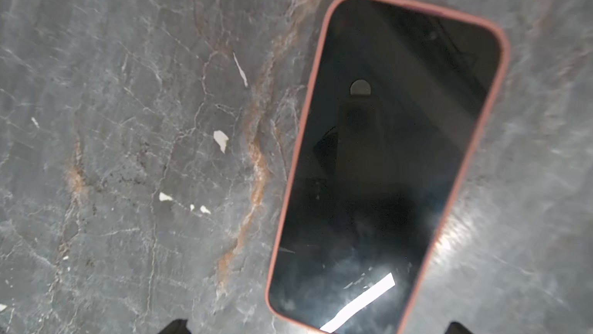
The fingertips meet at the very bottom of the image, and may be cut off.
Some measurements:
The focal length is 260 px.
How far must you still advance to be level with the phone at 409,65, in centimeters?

6.0 centimeters.

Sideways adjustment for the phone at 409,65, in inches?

Right: 1.5 inches.

